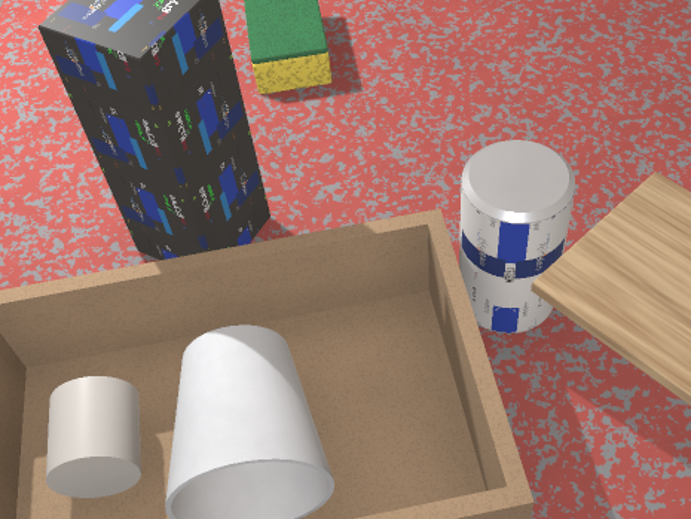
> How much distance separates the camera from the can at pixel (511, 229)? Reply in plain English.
The z-distance from the camera to the can at pixel (511, 229) is 488 millimetres.
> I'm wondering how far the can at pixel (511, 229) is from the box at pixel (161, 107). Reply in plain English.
The real-world distance between the box at pixel (161, 107) and the can at pixel (511, 229) is approximately 211 millimetres.
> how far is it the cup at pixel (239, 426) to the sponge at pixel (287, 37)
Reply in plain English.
The estimated distance from the sponge at pixel (287, 37) to the cup at pixel (239, 426) is 389 millimetres.
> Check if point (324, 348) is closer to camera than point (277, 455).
no
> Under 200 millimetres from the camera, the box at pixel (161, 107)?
no
